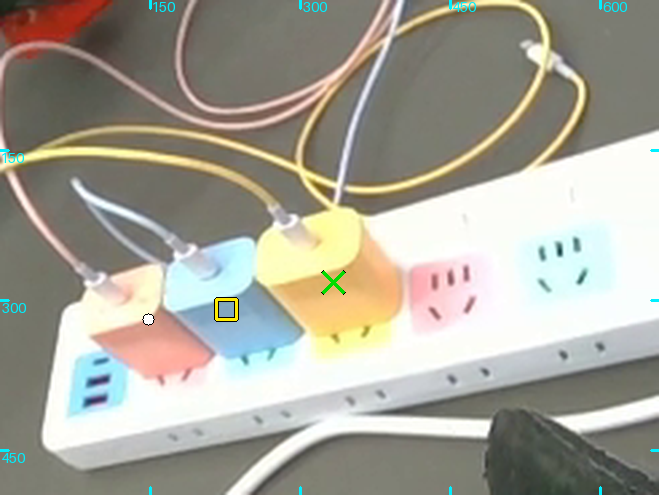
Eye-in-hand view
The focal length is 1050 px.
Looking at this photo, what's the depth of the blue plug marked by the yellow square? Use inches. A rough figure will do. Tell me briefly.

The camera is 16 inches from the blue plug marked by the yellow square.

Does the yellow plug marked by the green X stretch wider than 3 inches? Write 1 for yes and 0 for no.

0

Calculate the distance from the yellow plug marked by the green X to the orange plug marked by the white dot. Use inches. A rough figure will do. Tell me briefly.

About 3 inches apart.

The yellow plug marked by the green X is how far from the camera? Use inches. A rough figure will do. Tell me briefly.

Close to 15 inches.

